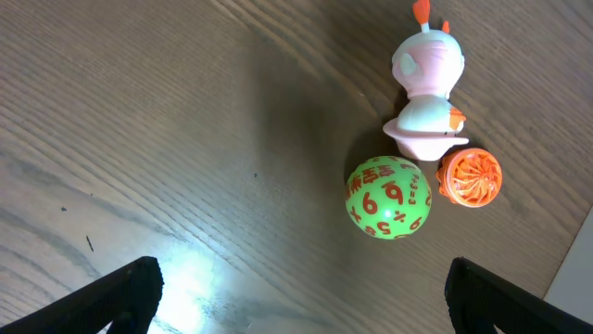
Operator: When listing objects in order starting from the image's right edge, does the pink-and-white duck-like toy come after or before the gripper?
Robot: Before.
Operator: Suppose someone nudged the green ball farther from the gripper. In the camera's view, would it shift right or left?
Robot: Right.
Operator: Turning the photo 90 degrees so its left edge becomes the bottom, would the pink-and-white duck-like toy be below or above the gripper?
Robot: Above.
Operator: Someone facing the camera is told to glance toward the orange disc. With 12 o'clock straight ahead, should they glance nearer 3 o'clock or 9 o'clock?
Robot: 9 o'clock.
